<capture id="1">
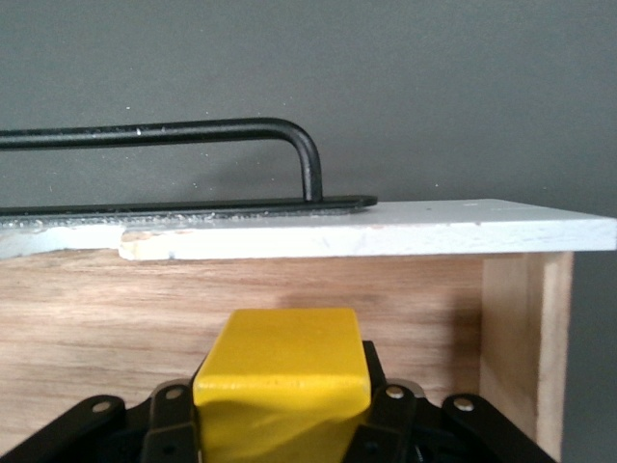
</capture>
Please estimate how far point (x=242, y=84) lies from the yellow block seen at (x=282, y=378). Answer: 23.3 cm
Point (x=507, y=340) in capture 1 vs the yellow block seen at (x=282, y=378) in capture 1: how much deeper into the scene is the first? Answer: 5.8 cm
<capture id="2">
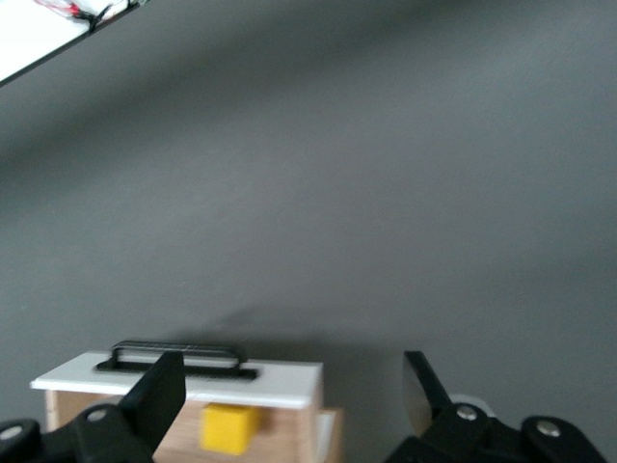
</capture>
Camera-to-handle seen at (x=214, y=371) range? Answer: 43.5 cm
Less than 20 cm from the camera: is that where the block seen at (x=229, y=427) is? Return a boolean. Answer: false
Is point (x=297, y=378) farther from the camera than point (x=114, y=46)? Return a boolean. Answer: false
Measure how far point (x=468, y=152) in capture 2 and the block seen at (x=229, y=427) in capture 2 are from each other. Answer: 45.0 cm
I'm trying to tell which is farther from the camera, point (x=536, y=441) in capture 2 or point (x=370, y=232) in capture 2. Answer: point (x=370, y=232) in capture 2
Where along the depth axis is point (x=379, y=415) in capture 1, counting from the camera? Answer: 10.3 cm
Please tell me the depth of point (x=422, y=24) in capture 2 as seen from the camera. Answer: 48.0 cm
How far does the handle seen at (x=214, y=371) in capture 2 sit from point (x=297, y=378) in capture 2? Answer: 9.9 cm
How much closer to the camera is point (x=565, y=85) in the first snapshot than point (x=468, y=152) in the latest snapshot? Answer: 22.4 cm
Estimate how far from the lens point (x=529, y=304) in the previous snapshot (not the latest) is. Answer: 13.8 cm
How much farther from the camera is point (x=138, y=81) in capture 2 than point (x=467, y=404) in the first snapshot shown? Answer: 44.0 cm
